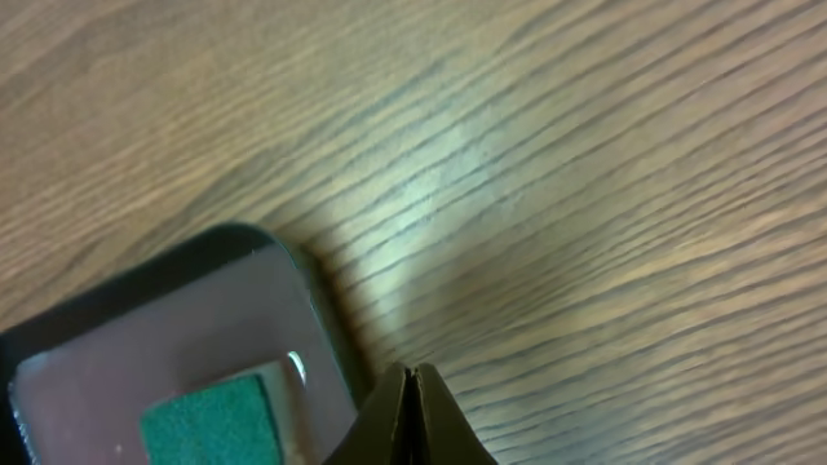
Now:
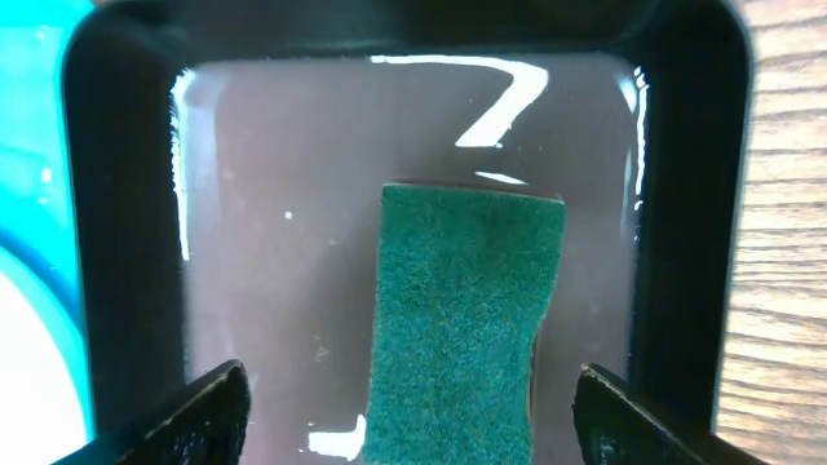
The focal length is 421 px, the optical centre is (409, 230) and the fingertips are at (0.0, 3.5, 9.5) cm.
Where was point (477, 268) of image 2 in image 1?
[222, 443]
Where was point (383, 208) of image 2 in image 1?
[143, 431]
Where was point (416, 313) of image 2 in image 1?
out of view
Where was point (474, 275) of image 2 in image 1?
[221, 450]
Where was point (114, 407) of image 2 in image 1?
out of view
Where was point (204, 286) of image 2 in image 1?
out of view
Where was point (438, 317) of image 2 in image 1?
out of view
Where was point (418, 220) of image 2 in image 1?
[168, 430]
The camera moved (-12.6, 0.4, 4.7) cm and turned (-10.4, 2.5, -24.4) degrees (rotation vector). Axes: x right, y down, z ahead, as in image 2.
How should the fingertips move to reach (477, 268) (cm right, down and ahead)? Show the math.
Same point in image 1: (222, 443)
Lens distortion: small
With the camera's turn undone = (222, 443) rotated by (10.4, -2.5, 24.4) degrees = (157, 266)
Parallax in x = 157 − 477 = -320 px
Pixels from centre = 157 − 409 = -252 px
Depth = (focal length × move right − pixels from centre × move ahead) ÷ parallax = (421 × (-12.6) − (-252) × 4.7) ÷ (-320) = (-5304.6 − (-1184.4)) ÷ (-320) = -4120.2 ÷ (-320) = 12.9 cm
Right of the camera = (x − centre x) × depth ÷ focal length = (477 − 409) × 12.9 ÷ 421 = 2.1 cm
Down from the camera = (y − centre y) × depth ÷ focal length = (268 − 230) × 12.9 ÷ 421 = 1.2 cm
Offset = (right, down, depth) − fingertips = (2.1, 1.2, 12.9) − (0.0, 3.5, 9.5) = (2.1, -2.3, 3.4) cm
If I closed now, would that point be between the fingertips? no
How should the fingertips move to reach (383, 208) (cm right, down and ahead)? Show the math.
Same point in image 1: (143, 431)
Lens distortion: small
With the camera's turn undone = (143, 431) rotated by (10.4, -2.5, 24.4) degrees = (86, 224)
Parallax in x = 86 − 383 = -297 px
Pixels from centre = 86 − 409 = -323 px
Depth = (focal length × move right − pixels from centre × move ahead) ÷ parallax = (421 × (-12.6) − (-323) × 4.7) ÷ (-297) = (-5304.6 − (-1518.1)) ÷ (-297) = -3786.5 ÷ (-297) = 12.7 cm
Right of the camera = (x − centre x) × depth ÷ focal length = (383 − 409) × 12.7 ÷ 421 = -0.8 cm
Down from the camera = (y − centre y) × depth ÷ focal length = (208 − 230) × 12.7 ÷ 421 = -0.7 cm
Offset = (right, down, depth) − fingertips = (-0.8, -0.7, 12.7) − (0.0, 3.5, 9.5) = (-0.8, -4.2, 3.2) cm
If I closed now, would that point be between the fingertips? no
